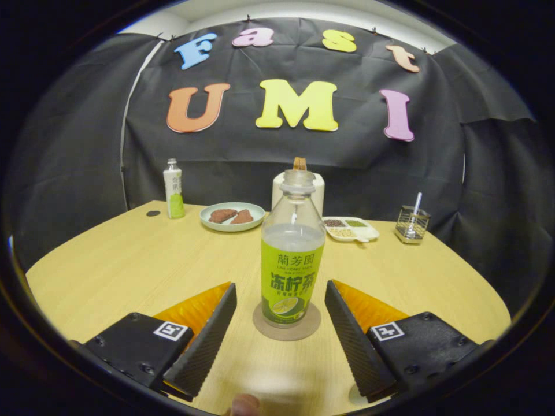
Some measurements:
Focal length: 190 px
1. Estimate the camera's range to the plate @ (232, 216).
About 22 inches
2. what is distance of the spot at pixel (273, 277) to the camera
About 6 inches
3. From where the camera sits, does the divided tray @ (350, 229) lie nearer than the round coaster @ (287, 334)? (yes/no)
No
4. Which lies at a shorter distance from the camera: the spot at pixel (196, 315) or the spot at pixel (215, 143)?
The spot at pixel (196, 315)
